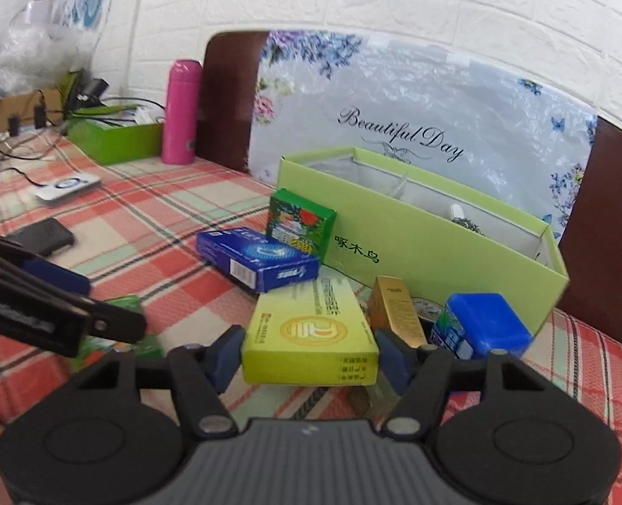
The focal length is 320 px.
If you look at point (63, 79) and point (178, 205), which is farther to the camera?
point (63, 79)

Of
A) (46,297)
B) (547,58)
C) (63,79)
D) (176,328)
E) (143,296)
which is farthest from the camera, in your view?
(63,79)

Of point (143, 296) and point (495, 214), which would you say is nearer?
point (143, 296)

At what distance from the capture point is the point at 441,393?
68 mm

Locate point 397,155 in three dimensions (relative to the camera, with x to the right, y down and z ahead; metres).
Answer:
(0.112, -0.125, 0.391)

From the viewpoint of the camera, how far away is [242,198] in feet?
1.398

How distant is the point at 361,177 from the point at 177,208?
24.3cm

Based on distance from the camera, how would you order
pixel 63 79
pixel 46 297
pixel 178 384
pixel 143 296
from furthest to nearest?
pixel 63 79 → pixel 143 296 → pixel 46 297 → pixel 178 384

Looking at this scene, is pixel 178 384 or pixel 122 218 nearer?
pixel 178 384

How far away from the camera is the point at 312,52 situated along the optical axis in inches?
15.67

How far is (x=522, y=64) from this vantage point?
0.911 feet

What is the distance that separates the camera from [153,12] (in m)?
0.578

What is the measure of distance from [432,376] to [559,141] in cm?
35.7

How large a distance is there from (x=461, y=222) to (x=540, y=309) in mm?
139

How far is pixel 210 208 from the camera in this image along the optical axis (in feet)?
1.255

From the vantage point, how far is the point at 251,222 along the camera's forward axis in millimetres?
367

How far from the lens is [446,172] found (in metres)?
0.362

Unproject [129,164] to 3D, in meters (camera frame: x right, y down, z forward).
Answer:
(-0.319, -0.156, 0.486)

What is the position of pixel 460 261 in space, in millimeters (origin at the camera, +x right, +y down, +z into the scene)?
(117, 7, 233)

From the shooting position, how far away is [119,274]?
0.249 metres

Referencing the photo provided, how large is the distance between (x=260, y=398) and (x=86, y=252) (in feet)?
0.747

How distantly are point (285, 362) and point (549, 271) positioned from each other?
20.4cm

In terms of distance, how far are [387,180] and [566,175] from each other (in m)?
0.234
